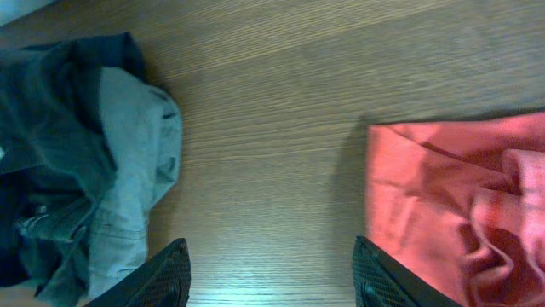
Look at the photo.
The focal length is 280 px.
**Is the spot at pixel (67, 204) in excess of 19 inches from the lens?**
nope

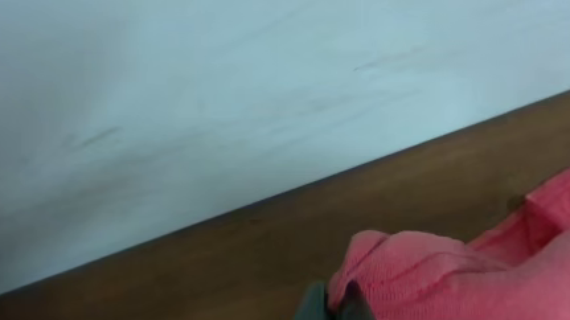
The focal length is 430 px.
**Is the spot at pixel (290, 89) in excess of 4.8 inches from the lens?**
yep

